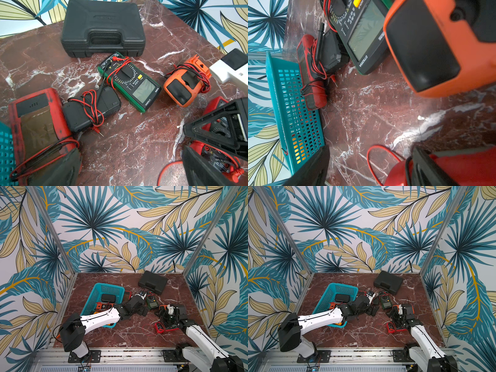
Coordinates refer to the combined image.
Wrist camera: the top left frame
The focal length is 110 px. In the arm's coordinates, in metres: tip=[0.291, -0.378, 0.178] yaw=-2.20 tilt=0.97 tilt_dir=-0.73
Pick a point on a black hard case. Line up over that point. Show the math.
Black hard case: at (103, 25)
Spot straight below the gripper: (121, 152)
Gap right in the image ≈ -0.066 m
Gap up in the image ≈ 0.302 m
Image right, in the arm's axes = (cos(yaw), sin(yaw)) = (cos(-2.20), sin(-2.20)) = (-0.589, -0.808)
Image up, in the arm's axes = (-sin(yaw), cos(yaw)) = (0.808, -0.589)
Move = gap right × image right + gap up × image up = -0.066 × (-0.589, -0.808) + 0.302 × (0.808, -0.589) = (0.283, -0.125) m
Goal = tip + move = (0.291, -0.378) + (0.283, -0.125) = (0.574, -0.503) m
Distance to move = √(0.283² + (-0.125)²) = 0.309 m
Lined up already (within 0.02 m)? 0.309 ≥ 0.02, so no
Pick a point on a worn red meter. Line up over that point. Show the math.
Worn red meter: at (36, 120)
Spot straight below the gripper: (121, 152)
Gap right in the image ≈ -0.170 m
Gap up in the image ≈ 0.053 m
Image right, in the arm's axes = (cos(yaw), sin(yaw)) = (cos(-2.20), sin(-2.20)) = (-0.589, -0.808)
Image up, in the arm's axes = (-sin(yaw), cos(yaw)) = (0.808, -0.589)
Move = gap right × image right + gap up × image up = -0.170 × (-0.589, -0.808) + 0.053 × (0.808, -0.589) = (0.143, 0.106) m
Goal = tip + move = (0.291, -0.378) + (0.143, 0.106) = (0.434, -0.272) m
Distance to move = √(0.143² + 0.106²) = 0.178 m
Lined up already (within 0.02 m)? 0.178 ≥ 0.02, so no
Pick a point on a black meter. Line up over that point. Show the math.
Black meter: at (77, 116)
Spot straight below the gripper: (121, 152)
Gap right in the image ≈ -0.094 m
Gap up in the image ≈ 0.061 m
Image right, in the arm's axes = (cos(yaw), sin(yaw)) = (cos(-2.20), sin(-2.20)) = (-0.589, -0.808)
Image up, in the arm's axes = (-sin(yaw), cos(yaw)) = (0.808, -0.589)
Move = gap right × image right + gap up × image up = -0.094 × (-0.589, -0.808) + 0.061 × (0.808, -0.589) = (0.105, 0.040) m
Goal = tip + move = (0.291, -0.378) + (0.105, 0.040) = (0.396, -0.338) m
Distance to move = √(0.105² + 0.040²) = 0.112 m
Lined up already (within 0.02 m)? 0.112 ≥ 0.02, so no
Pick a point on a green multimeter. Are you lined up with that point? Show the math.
Green multimeter: at (131, 83)
Spot straight below the gripper: (121, 152)
Gap right in the image ≈ 0.019 m
Gap up in the image ≈ 0.147 m
Image right, in the arm's axes = (cos(yaw), sin(yaw)) = (cos(-2.20), sin(-2.20)) = (-0.589, -0.808)
Image up, in the arm's axes = (-sin(yaw), cos(yaw)) = (0.808, -0.589)
Move = gap right × image right + gap up × image up = 0.019 × (-0.589, -0.808) + 0.147 × (0.808, -0.589) = (0.108, -0.102) m
Goal = tip + move = (0.291, -0.378) + (0.108, -0.102) = (0.399, -0.480) m
Distance to move = √(0.108² + (-0.102)²) = 0.149 m
Lined up (within 0.02 m)? 0.149 ≥ 0.02, so no
